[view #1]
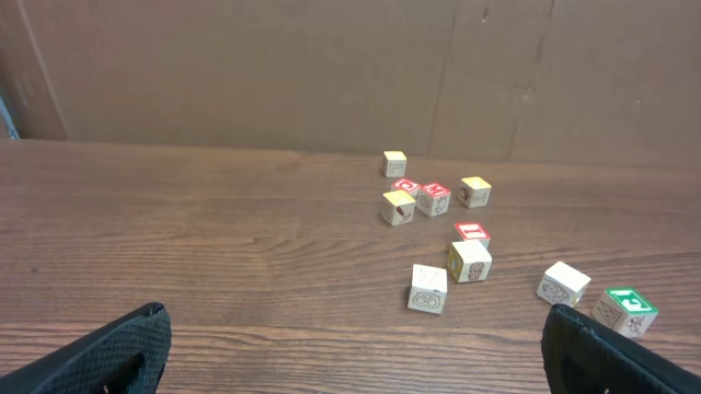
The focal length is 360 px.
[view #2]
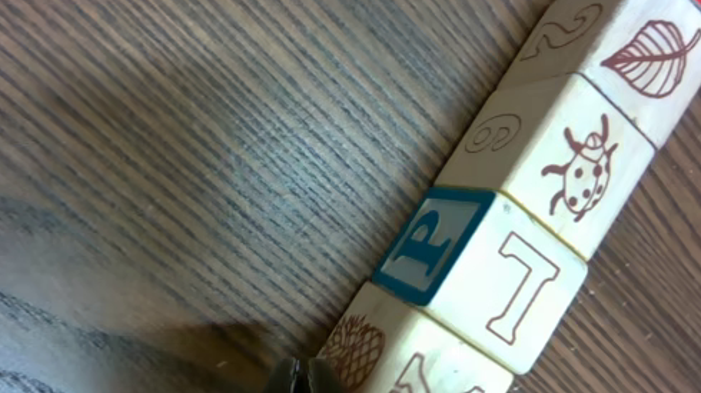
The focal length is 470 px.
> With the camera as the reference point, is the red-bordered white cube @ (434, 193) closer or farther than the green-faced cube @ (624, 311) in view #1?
Farther
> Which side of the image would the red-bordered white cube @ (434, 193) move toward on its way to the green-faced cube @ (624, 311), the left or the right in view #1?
Right
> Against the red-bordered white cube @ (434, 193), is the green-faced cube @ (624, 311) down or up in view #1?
Down
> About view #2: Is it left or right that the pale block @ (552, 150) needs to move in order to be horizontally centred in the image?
Left
